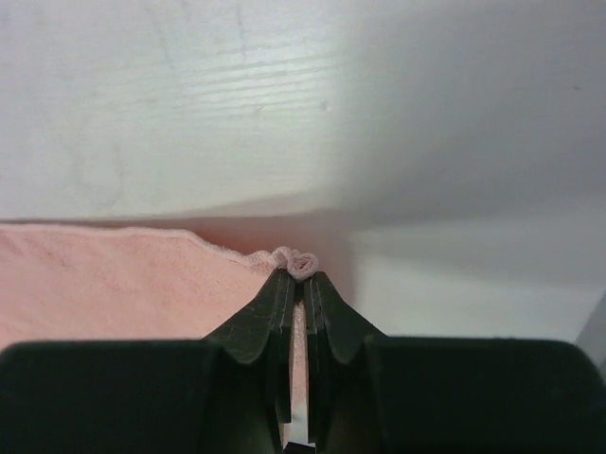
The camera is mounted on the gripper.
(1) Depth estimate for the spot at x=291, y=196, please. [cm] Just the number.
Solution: 14.5
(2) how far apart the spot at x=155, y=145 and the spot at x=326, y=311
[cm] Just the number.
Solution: 9.4
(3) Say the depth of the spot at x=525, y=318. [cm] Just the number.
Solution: 16.4
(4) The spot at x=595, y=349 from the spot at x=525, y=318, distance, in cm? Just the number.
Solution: 3.8
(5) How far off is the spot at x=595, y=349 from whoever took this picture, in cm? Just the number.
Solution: 16.9
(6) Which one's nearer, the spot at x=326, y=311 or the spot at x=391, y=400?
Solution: spot at x=391, y=400
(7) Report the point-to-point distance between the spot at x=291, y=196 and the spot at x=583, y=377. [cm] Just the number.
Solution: 11.9
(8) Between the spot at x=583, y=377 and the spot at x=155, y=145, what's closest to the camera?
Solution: spot at x=583, y=377
